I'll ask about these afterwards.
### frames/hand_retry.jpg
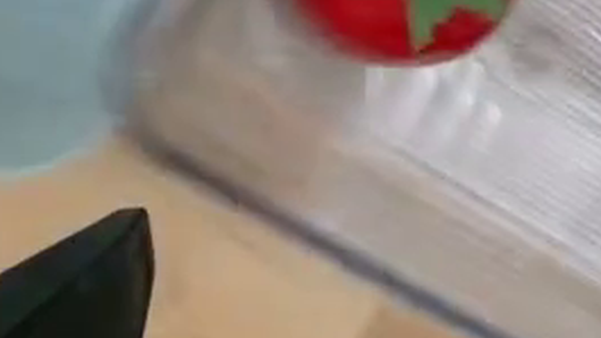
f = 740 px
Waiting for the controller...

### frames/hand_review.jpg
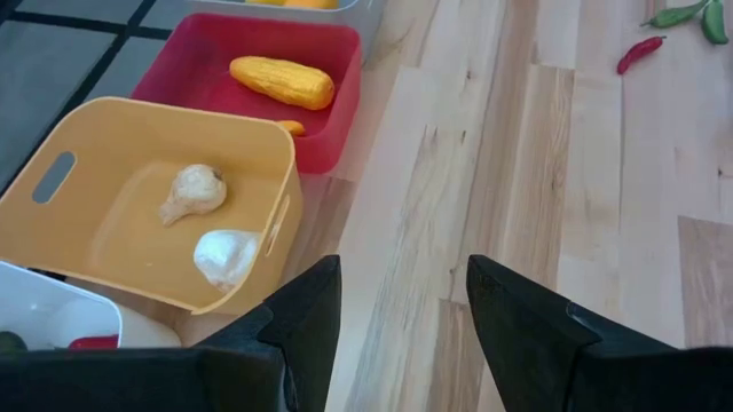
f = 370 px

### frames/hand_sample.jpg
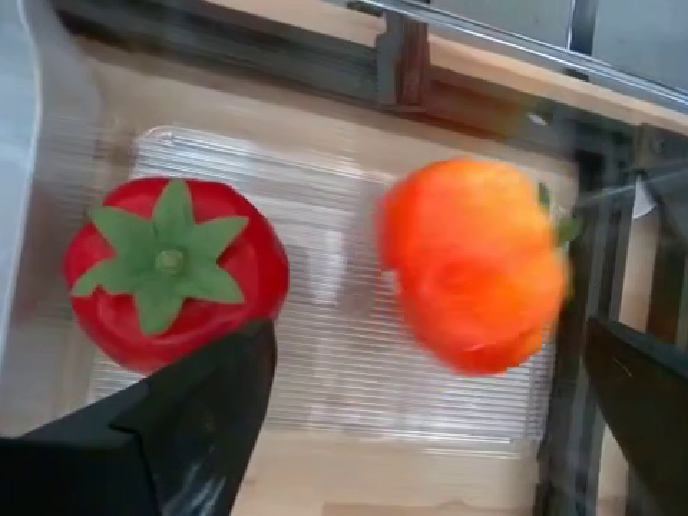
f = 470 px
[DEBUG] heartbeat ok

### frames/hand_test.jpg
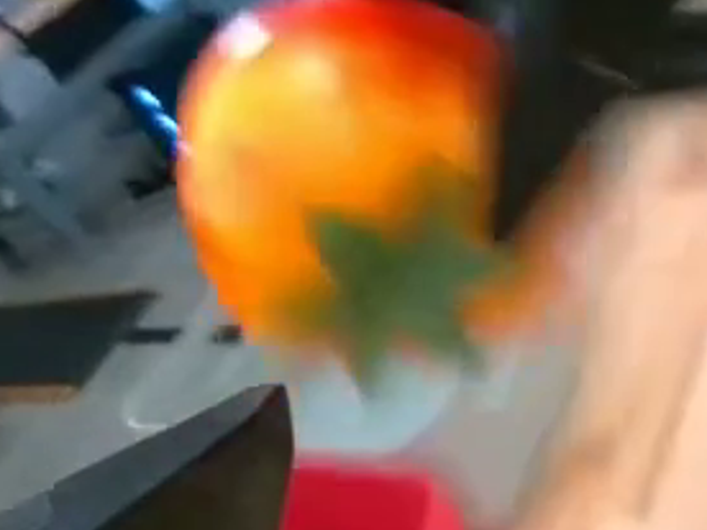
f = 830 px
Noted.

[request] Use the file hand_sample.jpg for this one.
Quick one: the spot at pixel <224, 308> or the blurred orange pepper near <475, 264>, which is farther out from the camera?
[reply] the blurred orange pepper near <475, 264>
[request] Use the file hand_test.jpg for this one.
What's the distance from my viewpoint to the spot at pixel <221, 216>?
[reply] 14.7 cm
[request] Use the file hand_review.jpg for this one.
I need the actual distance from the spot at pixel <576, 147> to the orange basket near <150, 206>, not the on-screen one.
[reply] 39.5 cm
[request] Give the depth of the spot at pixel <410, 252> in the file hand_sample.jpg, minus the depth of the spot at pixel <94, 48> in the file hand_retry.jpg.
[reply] -5.8 cm
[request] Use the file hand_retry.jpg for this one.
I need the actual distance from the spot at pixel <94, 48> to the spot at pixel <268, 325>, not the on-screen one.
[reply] 10.7 cm
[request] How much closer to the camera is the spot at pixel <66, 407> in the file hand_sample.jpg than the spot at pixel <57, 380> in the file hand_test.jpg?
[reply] 268.0 cm
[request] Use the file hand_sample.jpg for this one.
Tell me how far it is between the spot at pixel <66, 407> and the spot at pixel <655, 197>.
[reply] 27.8 cm
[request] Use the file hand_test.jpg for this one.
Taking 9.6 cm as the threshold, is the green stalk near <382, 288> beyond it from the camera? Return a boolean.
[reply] true
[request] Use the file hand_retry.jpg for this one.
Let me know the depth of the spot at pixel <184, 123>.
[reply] 23.5 cm
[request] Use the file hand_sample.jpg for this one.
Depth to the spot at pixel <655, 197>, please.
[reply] 21.5 cm
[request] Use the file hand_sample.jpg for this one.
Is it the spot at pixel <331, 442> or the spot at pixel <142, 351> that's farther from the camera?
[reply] the spot at pixel <331, 442>
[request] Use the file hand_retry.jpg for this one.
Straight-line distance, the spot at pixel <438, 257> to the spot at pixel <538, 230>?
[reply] 3.8 cm
